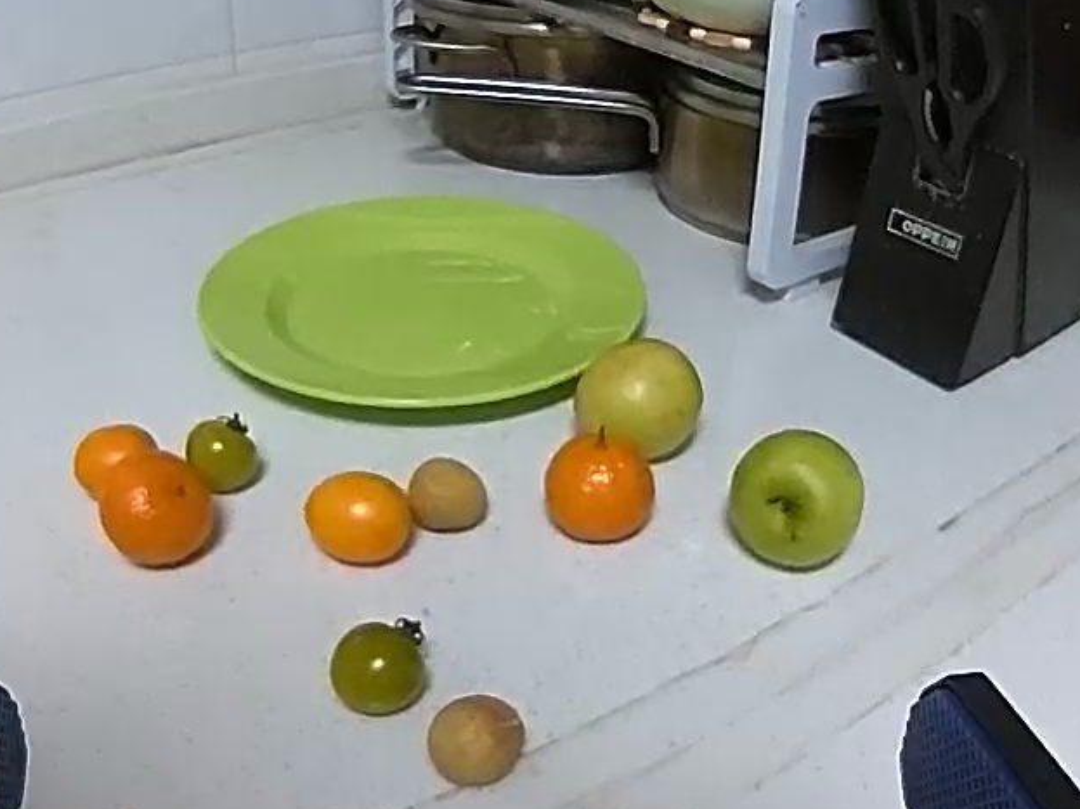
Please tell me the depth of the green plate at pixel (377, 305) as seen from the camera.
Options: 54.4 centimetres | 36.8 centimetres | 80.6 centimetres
54.4 centimetres
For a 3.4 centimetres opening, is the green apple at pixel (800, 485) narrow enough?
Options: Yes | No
No
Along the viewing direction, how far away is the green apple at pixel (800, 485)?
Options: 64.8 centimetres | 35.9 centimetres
35.9 centimetres
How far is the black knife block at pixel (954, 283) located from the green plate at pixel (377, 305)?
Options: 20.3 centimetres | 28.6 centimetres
28.6 centimetres
